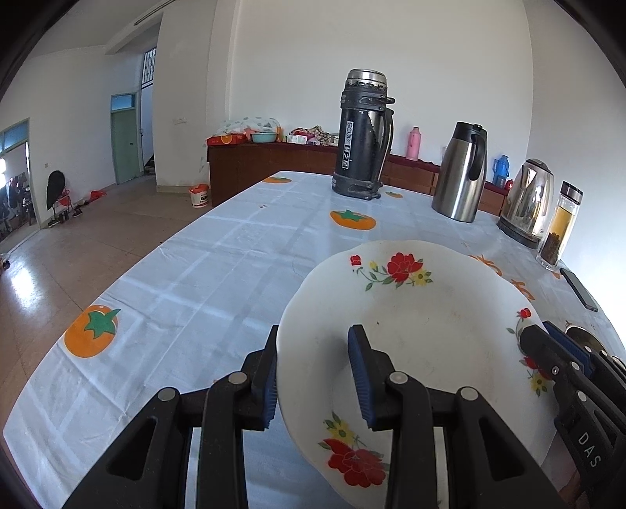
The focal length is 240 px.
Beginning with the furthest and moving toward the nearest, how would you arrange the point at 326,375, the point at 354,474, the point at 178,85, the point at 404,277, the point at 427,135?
the point at 178,85, the point at 427,135, the point at 404,277, the point at 326,375, the point at 354,474

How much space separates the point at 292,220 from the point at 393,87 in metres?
2.450

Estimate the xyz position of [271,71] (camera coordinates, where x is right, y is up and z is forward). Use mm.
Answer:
(-515, 2290, 2040)

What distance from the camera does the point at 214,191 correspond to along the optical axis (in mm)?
2538

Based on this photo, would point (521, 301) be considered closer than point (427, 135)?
Yes

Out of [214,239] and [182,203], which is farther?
[182,203]

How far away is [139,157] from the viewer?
421.2cm

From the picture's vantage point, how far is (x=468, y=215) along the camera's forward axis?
519mm

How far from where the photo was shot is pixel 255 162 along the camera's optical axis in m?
2.240

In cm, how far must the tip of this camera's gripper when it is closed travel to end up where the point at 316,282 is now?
2.8

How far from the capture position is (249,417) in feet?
0.210

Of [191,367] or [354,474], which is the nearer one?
[354,474]

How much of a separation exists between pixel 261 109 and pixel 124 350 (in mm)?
2955

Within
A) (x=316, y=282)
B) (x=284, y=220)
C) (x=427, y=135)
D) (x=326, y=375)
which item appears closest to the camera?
(x=326, y=375)

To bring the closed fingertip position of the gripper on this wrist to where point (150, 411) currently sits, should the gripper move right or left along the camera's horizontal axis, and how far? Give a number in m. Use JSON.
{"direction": "left", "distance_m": 0.054}

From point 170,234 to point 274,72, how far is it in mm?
2140

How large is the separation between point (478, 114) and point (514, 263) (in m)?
2.478

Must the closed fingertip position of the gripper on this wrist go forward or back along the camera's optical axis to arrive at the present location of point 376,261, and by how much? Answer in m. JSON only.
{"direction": "forward", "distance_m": 0.027}

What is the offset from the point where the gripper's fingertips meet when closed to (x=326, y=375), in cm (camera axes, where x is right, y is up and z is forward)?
(0.6, -1.7, -2.1)

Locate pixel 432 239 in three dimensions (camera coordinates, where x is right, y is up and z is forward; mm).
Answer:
(217, 56, 406)

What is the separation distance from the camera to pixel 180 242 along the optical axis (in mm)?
331

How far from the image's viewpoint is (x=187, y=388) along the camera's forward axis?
147 mm

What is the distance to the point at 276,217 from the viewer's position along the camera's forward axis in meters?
0.424

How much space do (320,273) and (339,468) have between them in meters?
0.102

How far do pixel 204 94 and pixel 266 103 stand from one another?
3.036 ft

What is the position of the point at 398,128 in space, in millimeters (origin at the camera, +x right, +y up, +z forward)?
(860, 1466, 2080)

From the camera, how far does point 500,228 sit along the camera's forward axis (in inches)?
21.26
